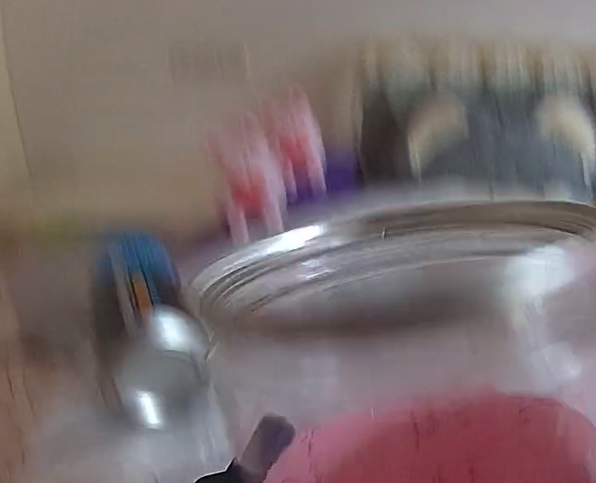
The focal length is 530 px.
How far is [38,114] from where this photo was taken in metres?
1.81

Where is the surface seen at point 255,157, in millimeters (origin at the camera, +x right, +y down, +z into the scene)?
(-70, -133, 835)

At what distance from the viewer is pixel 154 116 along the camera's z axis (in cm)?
162.4

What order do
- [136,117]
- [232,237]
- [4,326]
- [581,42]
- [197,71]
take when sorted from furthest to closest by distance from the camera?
[136,117], [197,71], [4,326], [581,42], [232,237]

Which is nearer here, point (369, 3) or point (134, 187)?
point (369, 3)

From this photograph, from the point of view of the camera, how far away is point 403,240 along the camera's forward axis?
0.476ft

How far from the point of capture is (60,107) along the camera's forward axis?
1760 mm

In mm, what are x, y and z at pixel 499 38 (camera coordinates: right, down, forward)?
(456, -501, 1132)

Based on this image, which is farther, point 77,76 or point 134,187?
point 77,76

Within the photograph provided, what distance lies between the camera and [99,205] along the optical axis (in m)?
1.47

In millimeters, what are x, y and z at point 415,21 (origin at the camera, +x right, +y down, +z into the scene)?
(263, -549, 1197)

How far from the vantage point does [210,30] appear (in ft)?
4.67

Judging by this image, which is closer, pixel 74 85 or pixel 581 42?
pixel 581 42

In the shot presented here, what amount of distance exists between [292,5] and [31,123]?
118.0cm

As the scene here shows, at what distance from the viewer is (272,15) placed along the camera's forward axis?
1.34 meters

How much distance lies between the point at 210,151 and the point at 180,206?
1.730 feet

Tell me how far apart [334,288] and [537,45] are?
1.20m

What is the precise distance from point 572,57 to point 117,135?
141.4 centimetres

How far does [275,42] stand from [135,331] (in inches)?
49.41

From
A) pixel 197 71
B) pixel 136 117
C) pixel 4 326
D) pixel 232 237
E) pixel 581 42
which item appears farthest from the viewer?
pixel 136 117

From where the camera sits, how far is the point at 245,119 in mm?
1501

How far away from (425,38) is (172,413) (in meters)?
1.17

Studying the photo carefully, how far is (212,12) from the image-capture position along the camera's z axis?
55.12 inches
